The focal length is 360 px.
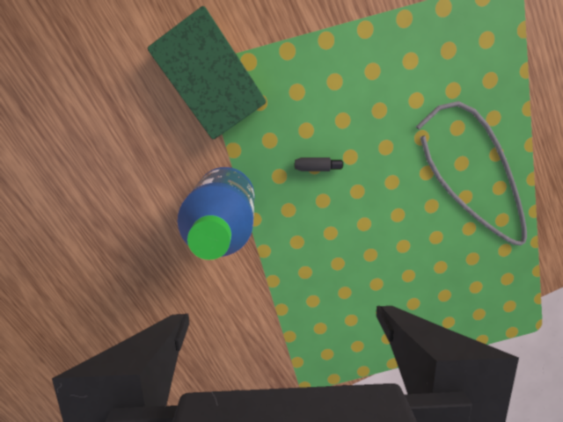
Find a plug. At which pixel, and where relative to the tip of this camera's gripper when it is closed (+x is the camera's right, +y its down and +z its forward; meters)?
(318,163), offset (0.037, -0.100, 0.191)

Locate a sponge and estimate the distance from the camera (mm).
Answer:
[207, 73], 329 mm

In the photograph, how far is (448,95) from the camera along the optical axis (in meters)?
0.372

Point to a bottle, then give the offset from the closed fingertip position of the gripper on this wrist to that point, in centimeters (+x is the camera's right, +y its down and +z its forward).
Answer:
(217, 214), offset (-4.9, -4.9, 9.1)

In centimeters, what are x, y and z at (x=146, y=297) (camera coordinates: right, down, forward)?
(-15.7, 10.1, 41.6)

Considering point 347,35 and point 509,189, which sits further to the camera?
point 509,189

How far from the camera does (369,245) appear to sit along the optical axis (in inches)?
16.30

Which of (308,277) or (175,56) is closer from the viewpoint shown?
(175,56)

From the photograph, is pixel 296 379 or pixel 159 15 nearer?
pixel 159 15

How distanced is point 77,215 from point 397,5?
39.0cm

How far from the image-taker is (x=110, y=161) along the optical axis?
0.371 m

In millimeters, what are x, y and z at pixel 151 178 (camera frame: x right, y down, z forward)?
(-137, -34, 379)

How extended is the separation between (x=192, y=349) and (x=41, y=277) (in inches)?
7.45

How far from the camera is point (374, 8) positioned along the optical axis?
0.346 m

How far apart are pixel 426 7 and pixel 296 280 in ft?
1.030

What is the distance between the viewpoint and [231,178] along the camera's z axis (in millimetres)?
326

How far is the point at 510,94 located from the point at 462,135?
6.3 cm

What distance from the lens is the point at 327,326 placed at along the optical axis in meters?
0.441

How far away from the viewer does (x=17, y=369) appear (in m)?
0.433

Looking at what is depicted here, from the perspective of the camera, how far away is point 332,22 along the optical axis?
34.7 cm
